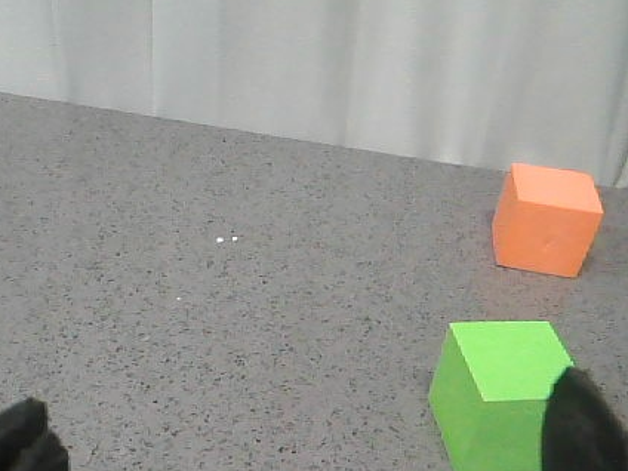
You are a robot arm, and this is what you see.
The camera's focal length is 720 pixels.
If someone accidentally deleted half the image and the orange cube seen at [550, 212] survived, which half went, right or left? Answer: left
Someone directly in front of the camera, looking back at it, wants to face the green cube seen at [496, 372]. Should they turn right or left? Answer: left
